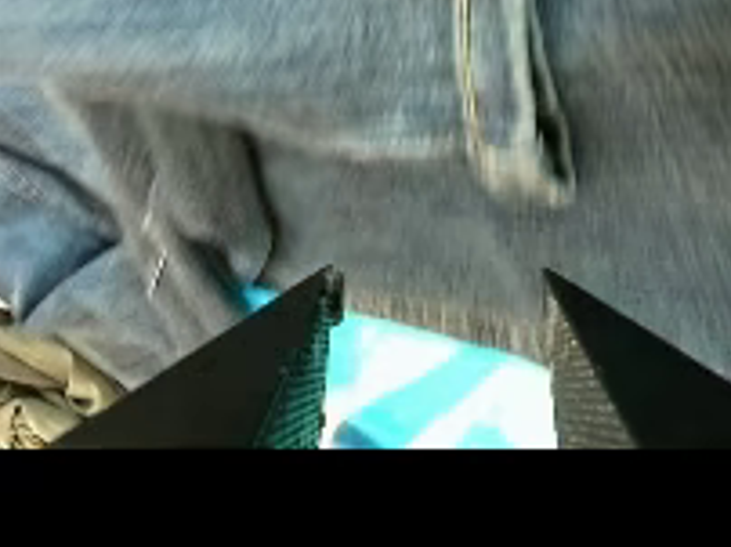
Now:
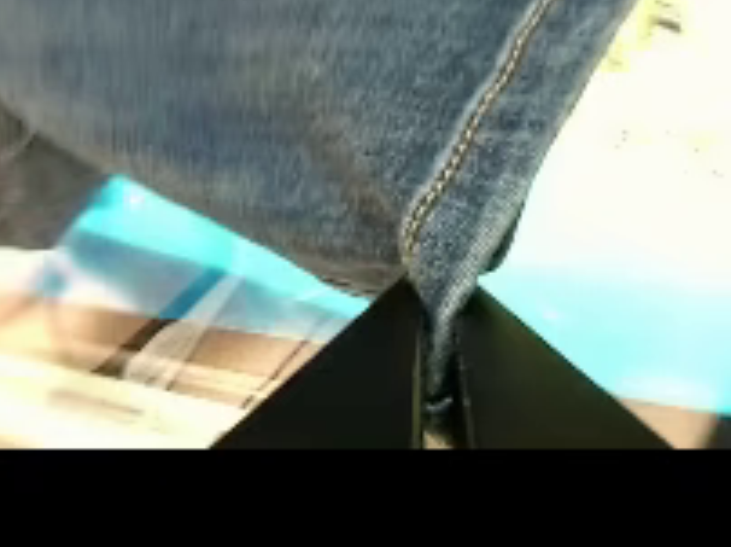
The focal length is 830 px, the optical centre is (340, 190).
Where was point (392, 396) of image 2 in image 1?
on the gripper
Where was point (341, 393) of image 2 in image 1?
on the gripper
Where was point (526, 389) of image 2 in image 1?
on the gripper
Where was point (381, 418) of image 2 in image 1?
on the gripper
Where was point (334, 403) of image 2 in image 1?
on the gripper
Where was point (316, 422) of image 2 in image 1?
on the gripper
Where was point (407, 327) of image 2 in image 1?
on the gripper
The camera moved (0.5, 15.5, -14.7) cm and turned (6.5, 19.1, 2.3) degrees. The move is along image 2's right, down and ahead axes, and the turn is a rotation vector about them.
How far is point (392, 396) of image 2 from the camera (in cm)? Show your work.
In image 1: it moves with the camera, so can't triangulate
Depth by eye: about 11.0 cm
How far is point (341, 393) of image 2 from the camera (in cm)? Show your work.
In image 1: it moves with the camera, so can't triangulate
Depth by eye: about 11.1 cm
